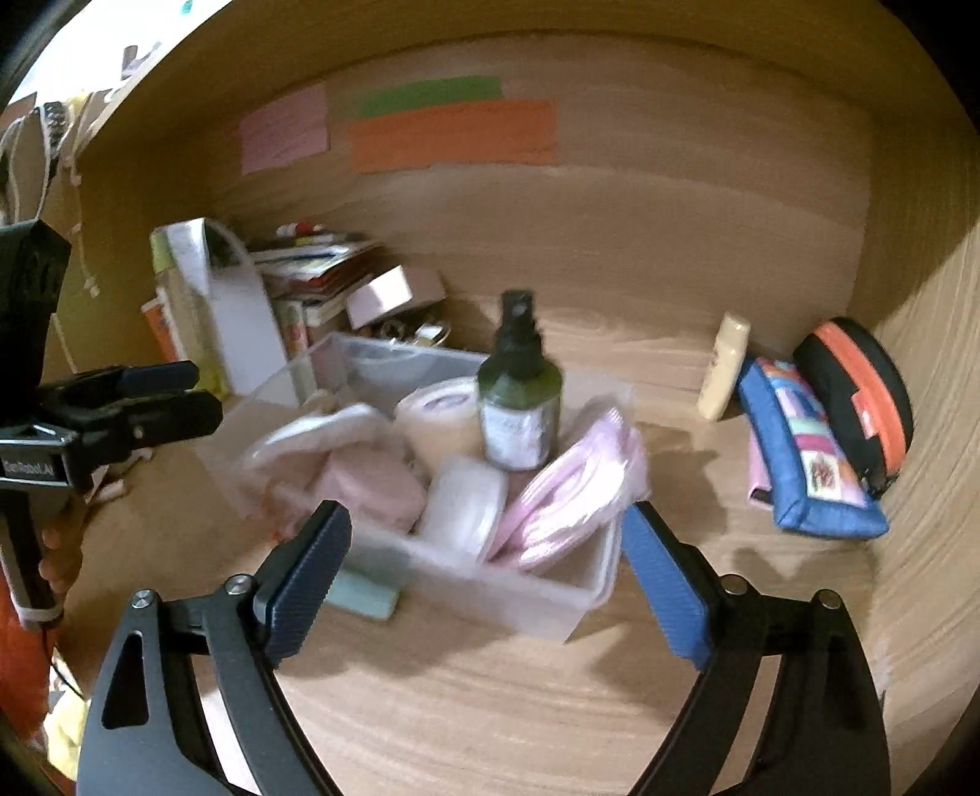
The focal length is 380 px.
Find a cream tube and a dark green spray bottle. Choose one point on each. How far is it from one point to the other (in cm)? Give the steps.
Cream tube: pixel (723, 367), depth: about 28.4 cm
Dark green spray bottle: pixel (520, 391), depth: about 16.5 cm
Difference across the image: about 19.7 cm
Depth difference = 28.4 - 16.5 = 11.9 cm
Distance = sqrt(difference across the image^2 + depth difference^2) = sqrt(19.7^2 + 11.9^2) = 23.0 cm
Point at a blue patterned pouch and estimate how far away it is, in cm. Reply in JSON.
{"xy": [802, 465], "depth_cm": 18.5}
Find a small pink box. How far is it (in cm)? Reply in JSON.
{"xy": [383, 294], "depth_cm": 32.2}
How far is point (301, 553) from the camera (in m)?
0.077
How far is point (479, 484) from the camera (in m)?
0.180
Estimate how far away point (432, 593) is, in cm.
18.9
